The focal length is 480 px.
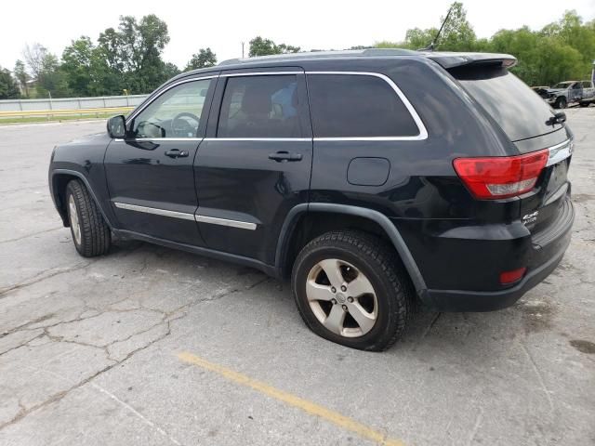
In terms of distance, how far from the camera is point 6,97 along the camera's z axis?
69125 millimetres

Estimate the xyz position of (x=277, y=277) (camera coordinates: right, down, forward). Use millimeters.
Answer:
(-145, 394, 3447)

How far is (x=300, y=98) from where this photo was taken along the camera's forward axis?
10.4ft

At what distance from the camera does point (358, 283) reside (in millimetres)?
2963

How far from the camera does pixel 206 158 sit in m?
3.57

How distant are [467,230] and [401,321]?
711 millimetres

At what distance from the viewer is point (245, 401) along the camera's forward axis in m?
2.62

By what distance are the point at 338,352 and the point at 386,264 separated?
0.69m

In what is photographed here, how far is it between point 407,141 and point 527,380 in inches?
60.1

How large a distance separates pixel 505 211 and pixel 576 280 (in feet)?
6.70

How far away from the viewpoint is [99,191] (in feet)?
14.9

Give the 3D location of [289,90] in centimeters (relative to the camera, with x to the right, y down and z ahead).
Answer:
(-5, -91, 326)

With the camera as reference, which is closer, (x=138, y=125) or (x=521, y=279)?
(x=521, y=279)

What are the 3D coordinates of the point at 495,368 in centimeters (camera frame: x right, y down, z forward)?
(119, 87, 286)

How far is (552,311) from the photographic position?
3.50m

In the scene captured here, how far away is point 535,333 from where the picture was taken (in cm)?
323

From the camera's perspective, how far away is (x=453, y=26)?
1804 inches

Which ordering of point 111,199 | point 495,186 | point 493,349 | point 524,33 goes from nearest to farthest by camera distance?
point 495,186, point 493,349, point 111,199, point 524,33

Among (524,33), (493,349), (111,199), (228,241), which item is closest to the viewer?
(493,349)

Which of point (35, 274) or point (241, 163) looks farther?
point (35, 274)

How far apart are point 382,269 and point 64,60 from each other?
89.2 meters

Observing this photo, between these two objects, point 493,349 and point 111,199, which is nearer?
point 493,349

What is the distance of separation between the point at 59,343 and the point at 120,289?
3.03ft
